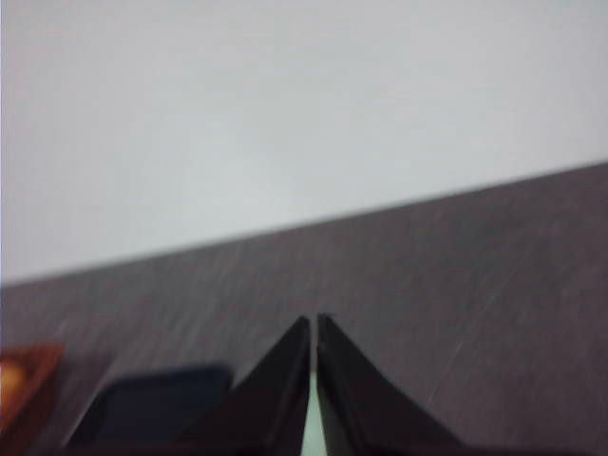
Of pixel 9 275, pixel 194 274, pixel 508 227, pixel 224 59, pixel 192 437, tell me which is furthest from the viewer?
pixel 9 275

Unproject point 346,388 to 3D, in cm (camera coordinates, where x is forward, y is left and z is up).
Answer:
(8.4, -0.7, -3.1)

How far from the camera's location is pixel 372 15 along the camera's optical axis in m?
0.602

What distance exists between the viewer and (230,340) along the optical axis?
539 millimetres

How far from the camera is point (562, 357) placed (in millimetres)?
389

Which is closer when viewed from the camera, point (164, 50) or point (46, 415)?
point (46, 415)

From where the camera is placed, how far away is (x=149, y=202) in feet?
2.484

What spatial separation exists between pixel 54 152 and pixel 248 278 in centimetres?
39.5

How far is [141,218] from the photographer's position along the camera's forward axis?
0.773m

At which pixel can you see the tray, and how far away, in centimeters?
(153, 404), 47.1 centimeters

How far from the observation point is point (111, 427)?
1.497 feet

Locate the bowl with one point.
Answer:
(311, 432)

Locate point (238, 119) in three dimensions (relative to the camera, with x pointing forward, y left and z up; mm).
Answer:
(679, 116, 170)

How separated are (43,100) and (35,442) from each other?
1.647 ft

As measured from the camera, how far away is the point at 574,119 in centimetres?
64.9

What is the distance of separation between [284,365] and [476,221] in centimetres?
59.5

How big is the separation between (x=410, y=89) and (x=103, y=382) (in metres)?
0.577

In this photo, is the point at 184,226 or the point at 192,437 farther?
the point at 184,226

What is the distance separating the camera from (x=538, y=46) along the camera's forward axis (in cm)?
60.7
